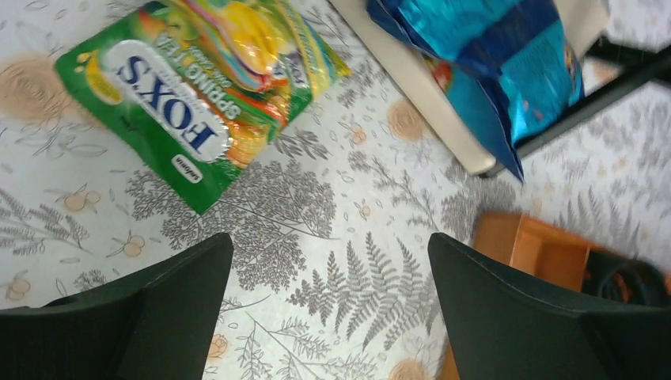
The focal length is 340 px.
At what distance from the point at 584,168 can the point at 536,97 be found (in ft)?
0.546

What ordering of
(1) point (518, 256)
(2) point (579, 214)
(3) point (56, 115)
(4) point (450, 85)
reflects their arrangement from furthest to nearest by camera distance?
(2) point (579, 214) → (1) point (518, 256) → (4) point (450, 85) → (3) point (56, 115)

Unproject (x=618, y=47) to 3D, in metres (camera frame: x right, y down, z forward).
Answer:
(0.285, -0.148, 0.341)

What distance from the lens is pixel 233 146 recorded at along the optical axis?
9.53 inches

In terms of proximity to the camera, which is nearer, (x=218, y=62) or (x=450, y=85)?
(x=218, y=62)

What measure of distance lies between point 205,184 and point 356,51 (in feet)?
0.563

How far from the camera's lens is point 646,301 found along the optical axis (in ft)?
1.072

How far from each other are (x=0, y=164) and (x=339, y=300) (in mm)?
252

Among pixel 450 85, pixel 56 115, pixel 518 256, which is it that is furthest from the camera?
pixel 518 256

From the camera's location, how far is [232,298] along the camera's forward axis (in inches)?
10.14

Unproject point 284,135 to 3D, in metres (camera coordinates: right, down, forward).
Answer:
(-0.043, -0.047, 0.275)

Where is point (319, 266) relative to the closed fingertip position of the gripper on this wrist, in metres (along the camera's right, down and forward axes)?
(-0.013, 0.041, 0.132)

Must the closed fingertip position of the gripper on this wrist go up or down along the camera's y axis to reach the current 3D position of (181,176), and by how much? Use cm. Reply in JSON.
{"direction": "up", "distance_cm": 3.1}

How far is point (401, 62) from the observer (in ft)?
0.939

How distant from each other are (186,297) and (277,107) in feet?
0.587

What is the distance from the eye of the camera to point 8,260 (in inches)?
8.43

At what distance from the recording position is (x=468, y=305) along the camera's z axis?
10.7cm

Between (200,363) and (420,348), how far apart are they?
24.6 centimetres

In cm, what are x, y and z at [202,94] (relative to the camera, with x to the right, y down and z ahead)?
(-9.2, -6.8, 23.2)

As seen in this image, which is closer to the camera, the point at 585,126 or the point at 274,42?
the point at 274,42

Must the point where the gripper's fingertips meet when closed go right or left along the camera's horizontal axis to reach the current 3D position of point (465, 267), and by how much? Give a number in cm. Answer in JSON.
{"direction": "right", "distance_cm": 4.4}

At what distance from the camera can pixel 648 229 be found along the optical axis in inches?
16.65

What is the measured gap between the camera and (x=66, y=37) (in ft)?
0.748

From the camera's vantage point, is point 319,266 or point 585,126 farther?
point 585,126

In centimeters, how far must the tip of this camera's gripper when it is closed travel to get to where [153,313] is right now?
7.9

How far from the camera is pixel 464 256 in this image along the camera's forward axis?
111mm

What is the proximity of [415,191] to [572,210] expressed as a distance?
0.205m
